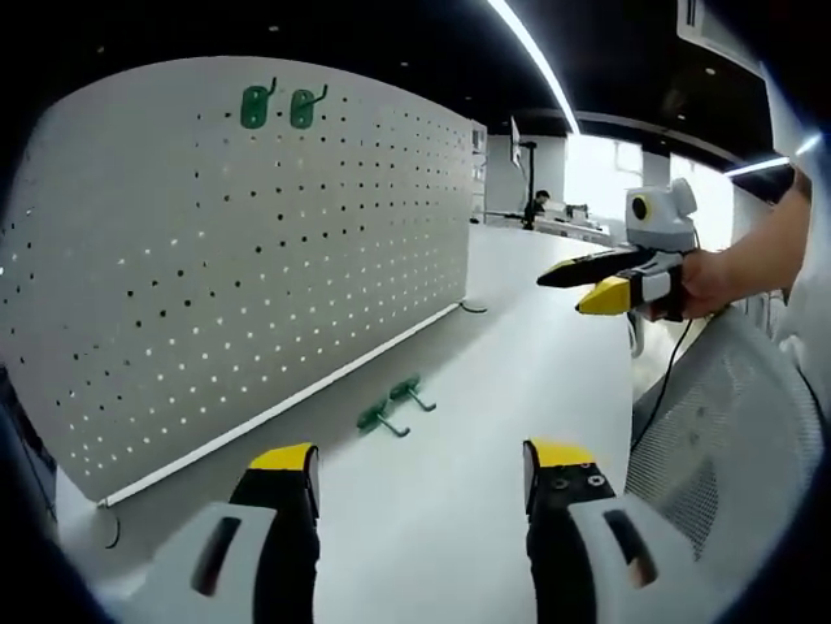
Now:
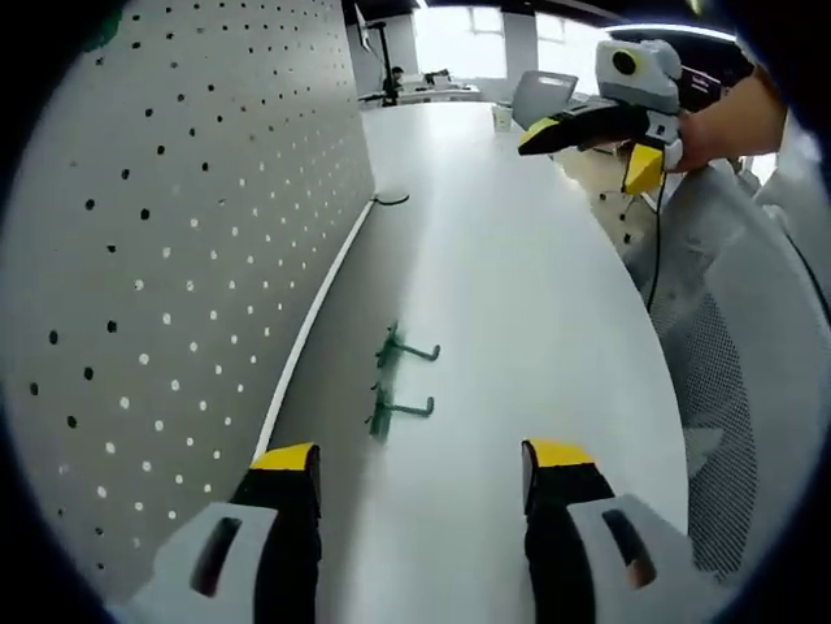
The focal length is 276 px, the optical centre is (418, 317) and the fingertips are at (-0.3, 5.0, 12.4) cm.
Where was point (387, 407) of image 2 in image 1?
[380, 419]
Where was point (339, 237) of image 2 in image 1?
[409, 320]
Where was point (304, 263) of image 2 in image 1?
[368, 325]
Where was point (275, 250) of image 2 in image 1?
[350, 307]
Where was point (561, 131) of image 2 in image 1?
[578, 273]
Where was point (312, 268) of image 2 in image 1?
[373, 332]
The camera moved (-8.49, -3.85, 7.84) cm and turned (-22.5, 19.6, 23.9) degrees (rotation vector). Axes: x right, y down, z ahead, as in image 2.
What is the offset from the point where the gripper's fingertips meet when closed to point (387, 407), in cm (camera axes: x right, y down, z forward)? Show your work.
Match in image 1: (380, 419)
Lens distortion: small
With the camera's turn undone = (380, 419) rotated by (22.5, -19.6, -23.9) degrees = (308, 339)
Shift in x = 308 − 387 = -79 px
Pixels from centre = 308 − 418 = -110 px
Depth = (focal length × move right − pixels from centre × move ahead) ÷ shift = (276 × (-8.49) − (-110) × 7.84) ÷ (-79) = (-2343.24 − (-862.4)) ÷ (-79) = -1480.84 ÷ (-79) = 18.7 cm
Right of the camera ≈ -2.2 cm
Down from the camera ≈ 6.4 cm
Offset = (right, down, depth) − fingertips = (-2.2, 6.4, 18.7) − (-0.3, 5.0, 12.4) = (-1.9, 1.4, 6.3) cm
Between the fingers? no
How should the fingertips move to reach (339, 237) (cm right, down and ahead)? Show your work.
Match in image 1: (409, 320)
Lens distortion: too large to triangulate
Depth ≈ 31.2 cm
Right of the camera ≈ -9.6 cm
Down from the camera ≈ -9.6 cm
Offset = (right, down, depth) − fingertips = (-9.6, -9.6, 31.2) − (-0.3, 5.0, 12.4) = (-9.3, -14.6, 18.8) cm
Between the fingers? no
